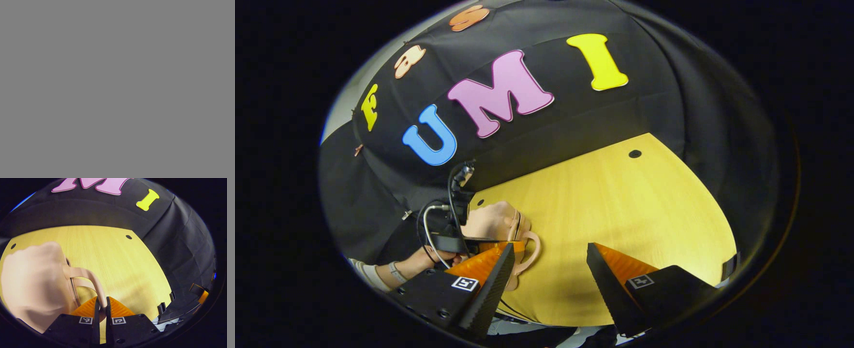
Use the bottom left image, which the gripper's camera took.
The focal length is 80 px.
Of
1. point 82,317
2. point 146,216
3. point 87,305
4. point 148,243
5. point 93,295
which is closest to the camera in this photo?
point 82,317

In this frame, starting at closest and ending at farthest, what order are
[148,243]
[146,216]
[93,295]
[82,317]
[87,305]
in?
1. [82,317]
2. [87,305]
3. [93,295]
4. [146,216]
5. [148,243]

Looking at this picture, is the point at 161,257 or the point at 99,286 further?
the point at 161,257

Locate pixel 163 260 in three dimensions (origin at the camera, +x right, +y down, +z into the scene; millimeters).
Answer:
(449, -29, 564)

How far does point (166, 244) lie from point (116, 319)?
60.3cm

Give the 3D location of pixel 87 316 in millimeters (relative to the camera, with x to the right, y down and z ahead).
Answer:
(-29, 75, 65)

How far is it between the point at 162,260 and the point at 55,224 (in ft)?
2.748

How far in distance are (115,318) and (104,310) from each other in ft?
0.135

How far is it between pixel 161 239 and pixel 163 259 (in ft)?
0.660

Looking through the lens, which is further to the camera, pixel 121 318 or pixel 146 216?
pixel 146 216

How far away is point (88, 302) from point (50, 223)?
17.94 inches

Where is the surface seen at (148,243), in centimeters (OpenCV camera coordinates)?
(28.2, -17.3, 53.7)

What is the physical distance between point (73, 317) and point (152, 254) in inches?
27.05

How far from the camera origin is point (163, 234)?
400 mm

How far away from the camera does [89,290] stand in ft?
0.680

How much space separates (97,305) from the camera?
96 mm

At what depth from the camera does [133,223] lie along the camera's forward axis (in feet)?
1.466

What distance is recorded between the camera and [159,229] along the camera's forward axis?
391 mm

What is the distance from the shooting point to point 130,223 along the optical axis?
453 millimetres

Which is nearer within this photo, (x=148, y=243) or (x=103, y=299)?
(x=103, y=299)

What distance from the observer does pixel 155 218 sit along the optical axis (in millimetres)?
341

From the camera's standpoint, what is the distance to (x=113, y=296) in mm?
233

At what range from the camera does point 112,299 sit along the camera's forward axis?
120 mm
